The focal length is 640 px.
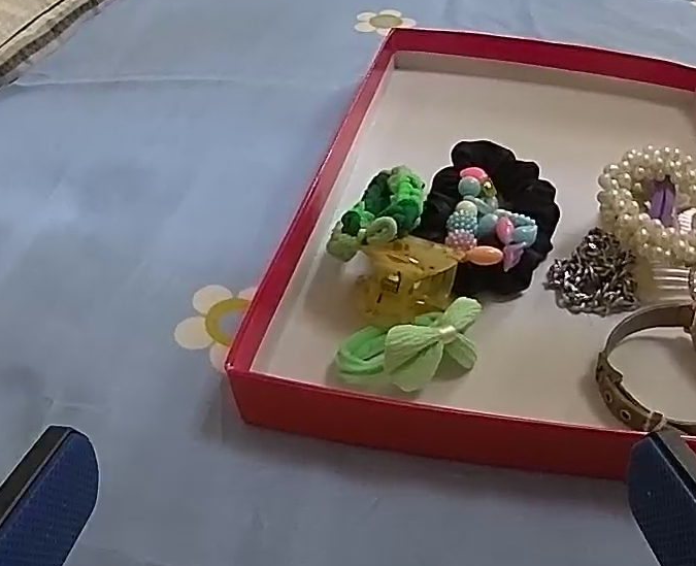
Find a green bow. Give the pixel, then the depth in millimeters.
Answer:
[413,347], 204 millimeters

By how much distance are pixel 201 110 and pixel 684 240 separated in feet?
0.922

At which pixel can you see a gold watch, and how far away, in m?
[687,369], 0.216 m

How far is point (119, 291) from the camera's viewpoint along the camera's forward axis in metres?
0.260

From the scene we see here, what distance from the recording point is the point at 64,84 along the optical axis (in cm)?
41.7

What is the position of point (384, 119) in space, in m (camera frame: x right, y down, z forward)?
(0.020, -0.093, 0.353)

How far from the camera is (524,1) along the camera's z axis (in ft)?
1.564

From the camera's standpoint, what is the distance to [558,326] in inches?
9.38

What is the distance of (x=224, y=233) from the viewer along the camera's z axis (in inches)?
11.26

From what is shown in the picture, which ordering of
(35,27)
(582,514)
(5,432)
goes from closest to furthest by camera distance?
1. (582,514)
2. (5,432)
3. (35,27)

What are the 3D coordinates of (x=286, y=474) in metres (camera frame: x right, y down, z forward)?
(-0.020, 0.061, 0.197)

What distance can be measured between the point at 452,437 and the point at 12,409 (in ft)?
0.531

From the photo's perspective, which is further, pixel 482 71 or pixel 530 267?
pixel 482 71

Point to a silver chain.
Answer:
(589, 270)

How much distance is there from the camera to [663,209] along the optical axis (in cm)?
24.8

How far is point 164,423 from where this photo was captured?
0.213 metres

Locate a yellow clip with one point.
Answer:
(398,275)

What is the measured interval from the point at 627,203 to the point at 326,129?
6.86 inches

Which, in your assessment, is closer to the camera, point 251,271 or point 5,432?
point 5,432

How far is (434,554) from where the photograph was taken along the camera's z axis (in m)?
0.176

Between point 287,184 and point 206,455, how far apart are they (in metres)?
0.154

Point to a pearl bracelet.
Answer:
(661, 203)
